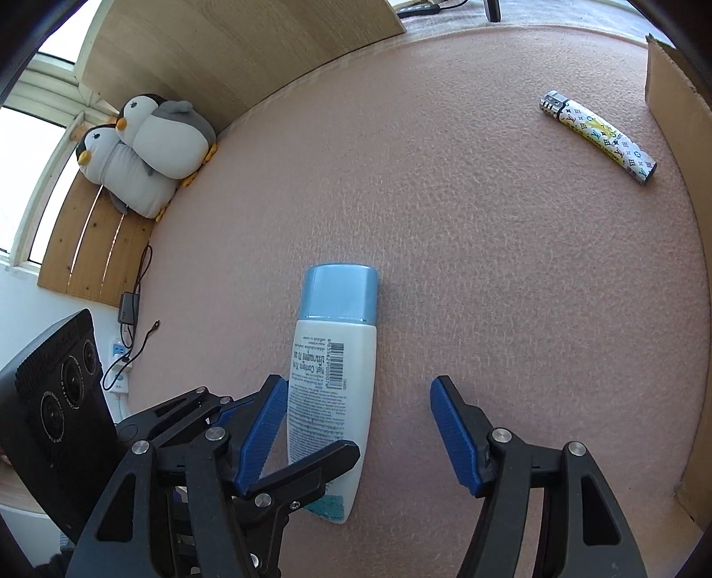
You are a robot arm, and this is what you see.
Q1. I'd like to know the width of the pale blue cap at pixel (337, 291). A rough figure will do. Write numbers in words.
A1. Four centimetres.

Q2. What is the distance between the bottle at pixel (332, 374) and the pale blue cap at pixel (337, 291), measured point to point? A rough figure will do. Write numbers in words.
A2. Four centimetres.

